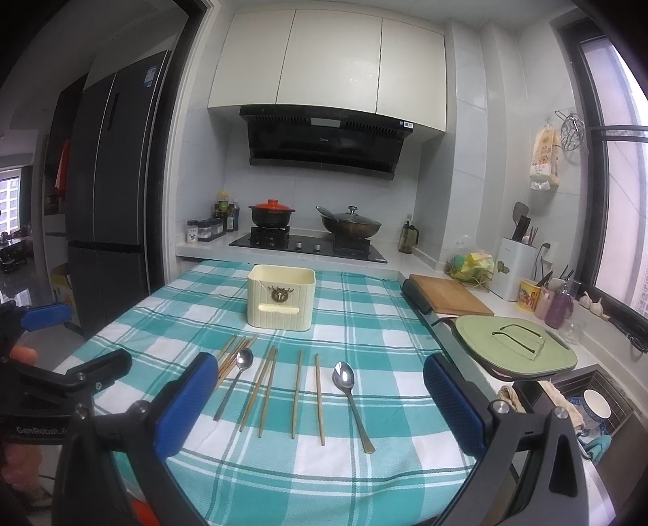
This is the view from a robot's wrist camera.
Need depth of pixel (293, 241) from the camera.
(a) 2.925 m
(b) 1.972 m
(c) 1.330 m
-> c
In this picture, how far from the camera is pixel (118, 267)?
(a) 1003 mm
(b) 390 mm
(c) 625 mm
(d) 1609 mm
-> a
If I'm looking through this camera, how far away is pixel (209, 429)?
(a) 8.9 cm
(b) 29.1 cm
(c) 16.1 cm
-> b
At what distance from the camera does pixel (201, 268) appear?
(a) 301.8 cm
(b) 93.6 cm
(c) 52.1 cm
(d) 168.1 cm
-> b
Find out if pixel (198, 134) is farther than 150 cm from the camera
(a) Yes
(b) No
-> b
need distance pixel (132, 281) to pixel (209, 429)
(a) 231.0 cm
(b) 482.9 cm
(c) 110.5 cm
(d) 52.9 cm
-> c
